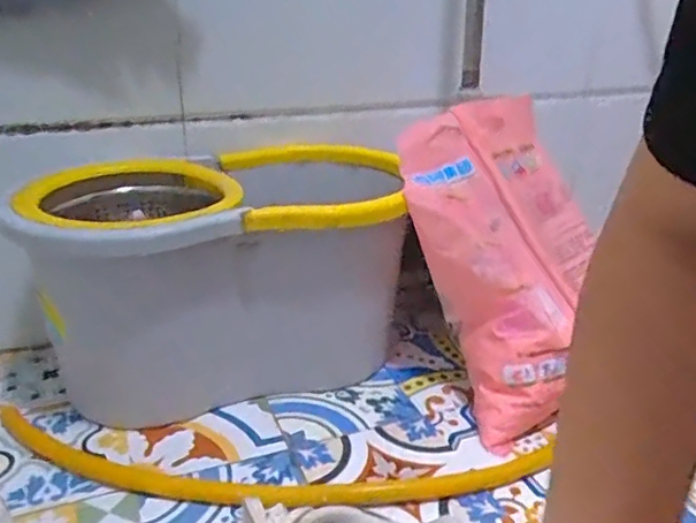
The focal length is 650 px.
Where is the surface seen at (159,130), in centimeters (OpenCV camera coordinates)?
(-21.9, -15.2, 74.1)

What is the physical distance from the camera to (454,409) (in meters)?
0.700

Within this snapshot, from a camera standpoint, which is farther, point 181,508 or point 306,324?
point 306,324

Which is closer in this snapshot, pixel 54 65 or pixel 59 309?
pixel 59 309

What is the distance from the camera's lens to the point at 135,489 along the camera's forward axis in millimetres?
577

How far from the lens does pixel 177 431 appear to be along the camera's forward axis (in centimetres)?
65.3

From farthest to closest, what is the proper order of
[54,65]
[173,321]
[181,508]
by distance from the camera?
1. [54,65]
2. [173,321]
3. [181,508]

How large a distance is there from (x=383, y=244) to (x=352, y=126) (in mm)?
259

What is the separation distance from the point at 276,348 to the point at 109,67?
0.420 metres

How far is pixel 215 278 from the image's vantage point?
0.610 m

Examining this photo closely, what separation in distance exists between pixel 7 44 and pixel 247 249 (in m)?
0.393

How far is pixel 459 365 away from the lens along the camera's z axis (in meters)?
0.774

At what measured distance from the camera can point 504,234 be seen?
2.270 feet

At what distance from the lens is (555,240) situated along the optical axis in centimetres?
71.7

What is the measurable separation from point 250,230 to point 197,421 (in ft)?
0.739

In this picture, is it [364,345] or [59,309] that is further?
[364,345]

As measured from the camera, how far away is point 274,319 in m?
0.678

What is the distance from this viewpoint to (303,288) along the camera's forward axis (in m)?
0.673

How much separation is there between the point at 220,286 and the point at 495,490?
0.316m

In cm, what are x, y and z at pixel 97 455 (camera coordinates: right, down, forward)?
(-24.2, 18.7, 61.3)

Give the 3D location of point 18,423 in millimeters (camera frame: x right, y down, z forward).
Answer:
(-340, 167, 653)

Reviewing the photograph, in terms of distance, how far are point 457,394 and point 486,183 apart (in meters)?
0.234

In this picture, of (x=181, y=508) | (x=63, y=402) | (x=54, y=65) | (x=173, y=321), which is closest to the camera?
(x=181, y=508)
